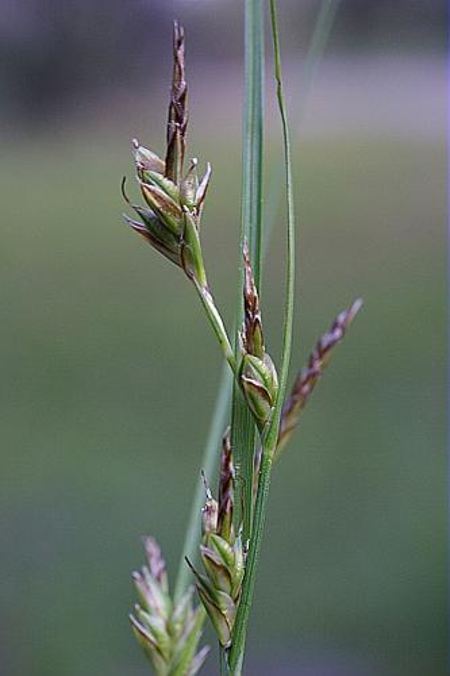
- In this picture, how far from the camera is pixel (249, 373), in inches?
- Around 4.1in
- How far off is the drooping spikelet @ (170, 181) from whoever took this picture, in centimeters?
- Around 10.7cm
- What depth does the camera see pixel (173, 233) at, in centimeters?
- Around 10.7cm
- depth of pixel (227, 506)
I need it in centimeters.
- Around 10.4cm
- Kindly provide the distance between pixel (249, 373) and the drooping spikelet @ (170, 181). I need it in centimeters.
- Around 1.8cm
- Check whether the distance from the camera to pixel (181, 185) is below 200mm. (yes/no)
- Yes
